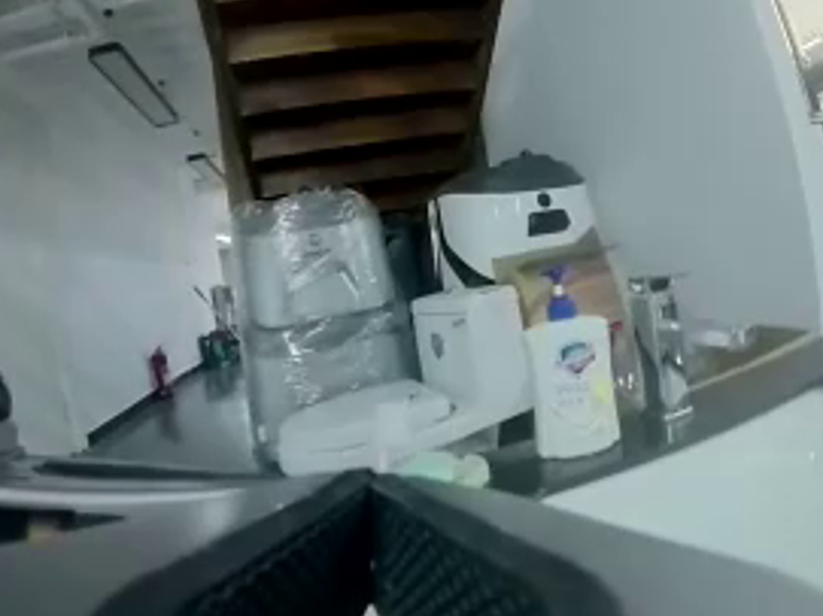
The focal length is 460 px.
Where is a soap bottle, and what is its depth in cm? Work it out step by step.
Location: (575, 417)
Edge pixels: (528, 366), (610, 358)
Apparent size = √((610 − 528)² + (366 − 358)²) = 82 px
Physical size ≈ 8.5 cm
Distance = focal length × physical size / apparent size = 460 × 8.5 / 82 = 47.7 cm
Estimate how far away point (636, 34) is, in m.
1.234
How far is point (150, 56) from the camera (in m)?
2.656
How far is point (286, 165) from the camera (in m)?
2.393
